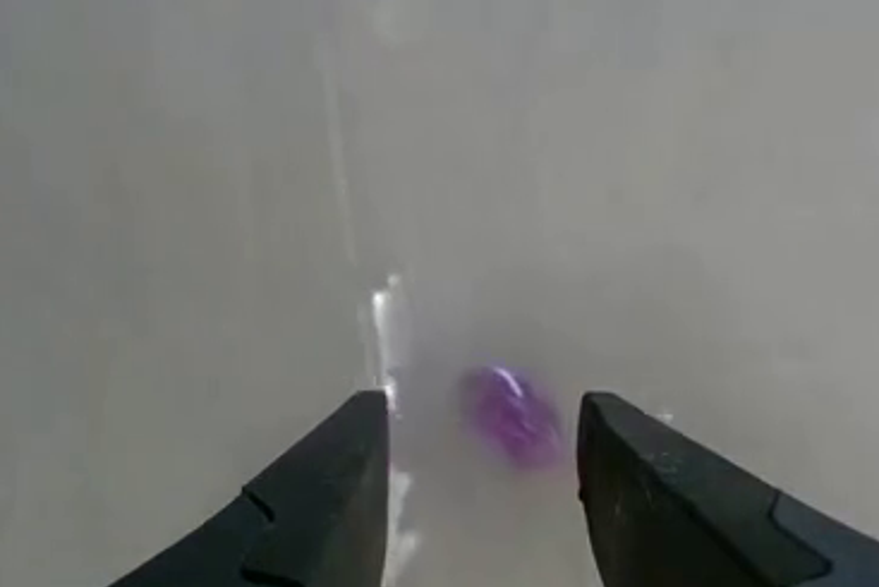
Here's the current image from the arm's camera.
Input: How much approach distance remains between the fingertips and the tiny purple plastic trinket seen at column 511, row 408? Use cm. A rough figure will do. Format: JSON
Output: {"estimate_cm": 5}
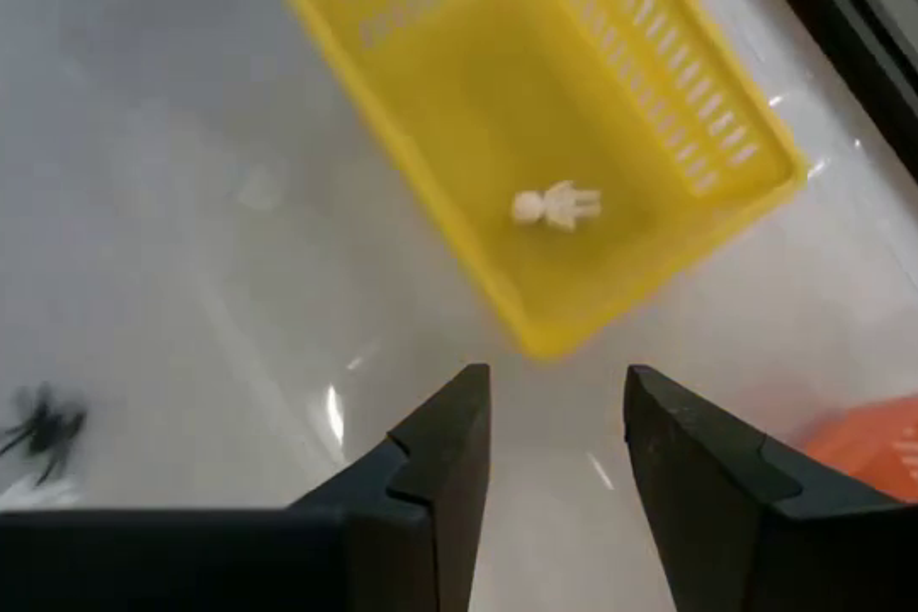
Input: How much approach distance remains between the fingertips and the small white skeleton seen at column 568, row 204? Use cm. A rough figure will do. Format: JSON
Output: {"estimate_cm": 12}
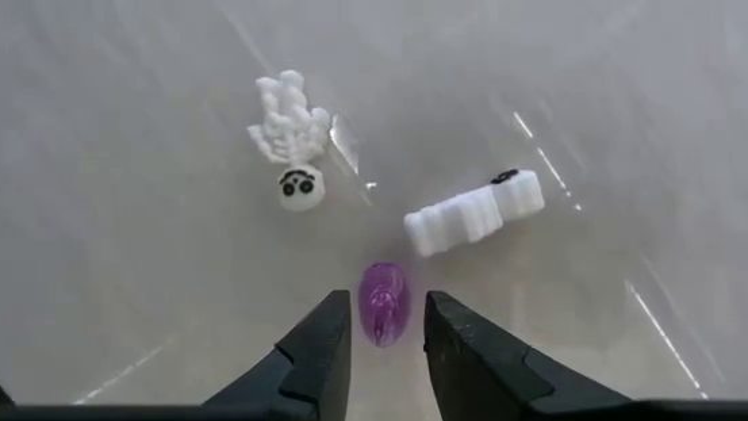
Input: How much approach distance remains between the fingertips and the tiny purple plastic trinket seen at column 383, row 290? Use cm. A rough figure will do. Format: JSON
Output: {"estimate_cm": 1}
